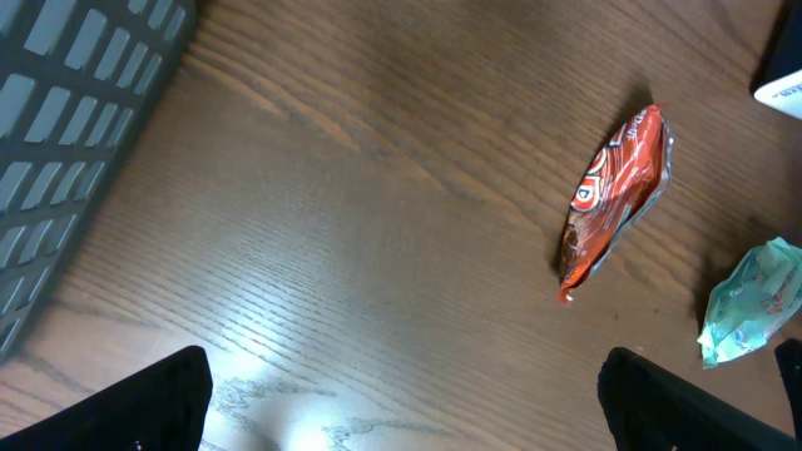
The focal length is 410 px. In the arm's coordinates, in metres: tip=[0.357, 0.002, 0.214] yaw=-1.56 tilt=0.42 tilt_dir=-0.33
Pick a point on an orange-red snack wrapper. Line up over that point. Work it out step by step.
Orange-red snack wrapper: pixel (624, 181)
Going straight down, the gripper lands at: (358, 251)
Offset right in the picture ≈ 0.204 m
Offset up in the picture ≈ 0.058 m
Picture right, in the arm's axes = (cos(yaw), sin(yaw)) = (cos(-1.56), sin(-1.56)) = (0.011, -1.000)
Picture up, in the arm's axes = (-sin(yaw), cos(yaw)) = (1.000, 0.011)
Move = offset right × picture right + offset up × picture up = 0.204 × (0.011, -1.000) + 0.058 × (1.000, 0.011) = (0.060, -0.203) m
New position = tip + move = (0.357, 0.002) + (0.060, -0.203) = (0.417, -0.201) m
Distance to move = √(0.060² + (-0.203)²) = 0.212 m
Already lined up (within 0.02 m)? 0.212 ≥ 0.02, so no
